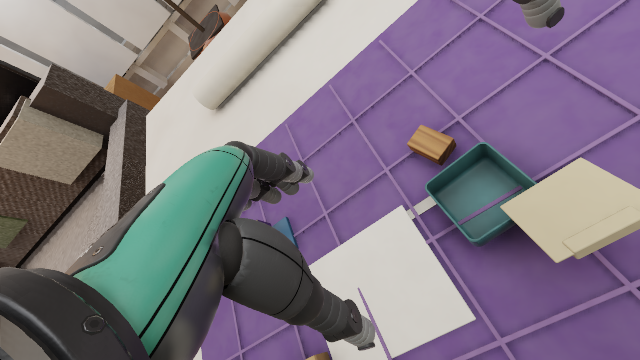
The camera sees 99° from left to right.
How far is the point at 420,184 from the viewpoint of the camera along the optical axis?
1.472 ft

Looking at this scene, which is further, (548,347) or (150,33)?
(150,33)

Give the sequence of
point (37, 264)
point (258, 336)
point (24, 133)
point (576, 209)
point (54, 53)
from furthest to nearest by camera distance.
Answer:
1. point (54, 53)
2. point (37, 264)
3. point (24, 133)
4. point (258, 336)
5. point (576, 209)

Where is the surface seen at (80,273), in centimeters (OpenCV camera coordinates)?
(-6.4, 2.5, 7.4)

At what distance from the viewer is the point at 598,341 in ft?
0.948

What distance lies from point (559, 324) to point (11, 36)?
3.737 m

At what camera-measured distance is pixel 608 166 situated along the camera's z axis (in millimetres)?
329

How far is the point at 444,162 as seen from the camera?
1.434 feet

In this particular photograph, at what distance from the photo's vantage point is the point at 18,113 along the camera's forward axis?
141.4 cm

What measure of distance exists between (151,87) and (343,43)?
10.931 ft

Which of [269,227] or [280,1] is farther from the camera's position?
[280,1]

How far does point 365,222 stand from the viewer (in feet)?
1.578

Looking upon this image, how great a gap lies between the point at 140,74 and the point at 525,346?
3597 millimetres

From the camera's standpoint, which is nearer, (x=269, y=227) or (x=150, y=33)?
(x=269, y=227)

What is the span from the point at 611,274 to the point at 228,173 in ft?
1.350

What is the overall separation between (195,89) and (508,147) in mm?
846

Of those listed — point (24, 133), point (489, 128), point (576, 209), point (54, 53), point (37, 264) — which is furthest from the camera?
point (54, 53)

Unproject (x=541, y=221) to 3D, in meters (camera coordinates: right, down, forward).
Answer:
(0.232, 0.044, 0.291)

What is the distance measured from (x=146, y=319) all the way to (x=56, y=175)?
7.378ft

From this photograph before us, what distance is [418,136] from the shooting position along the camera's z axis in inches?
17.61

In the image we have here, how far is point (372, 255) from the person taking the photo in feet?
1.472

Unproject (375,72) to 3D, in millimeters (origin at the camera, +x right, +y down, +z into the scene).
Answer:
(116, -225, 580)

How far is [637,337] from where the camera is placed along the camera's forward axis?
276 millimetres
